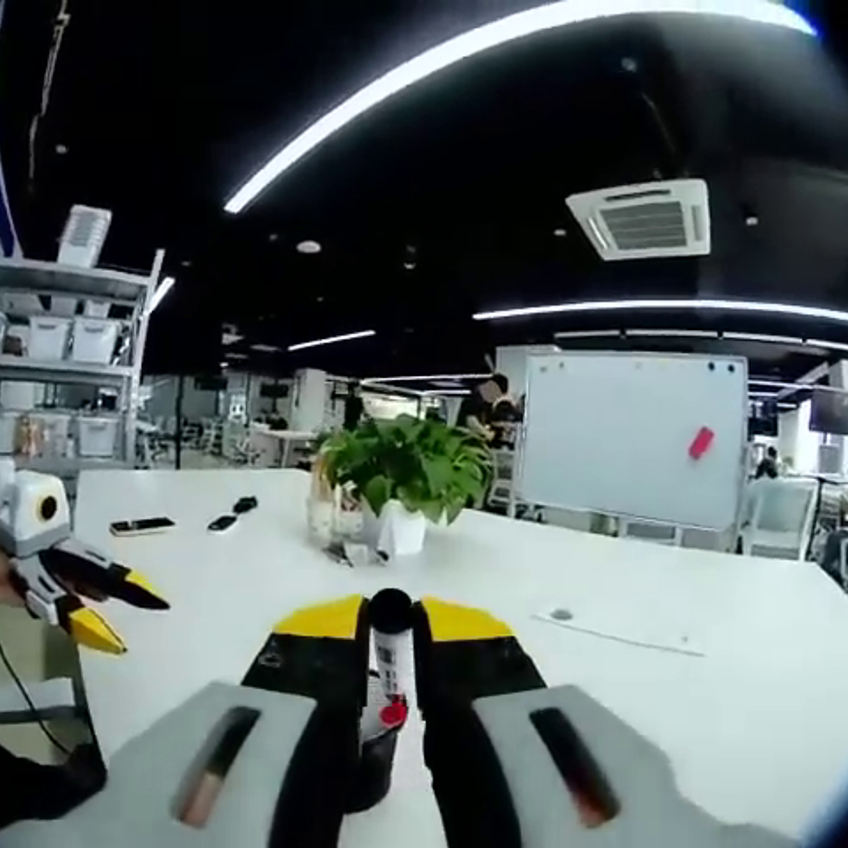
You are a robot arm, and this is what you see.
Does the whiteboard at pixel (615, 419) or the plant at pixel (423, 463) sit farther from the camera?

The whiteboard.

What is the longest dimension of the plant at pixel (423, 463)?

About 379 mm.

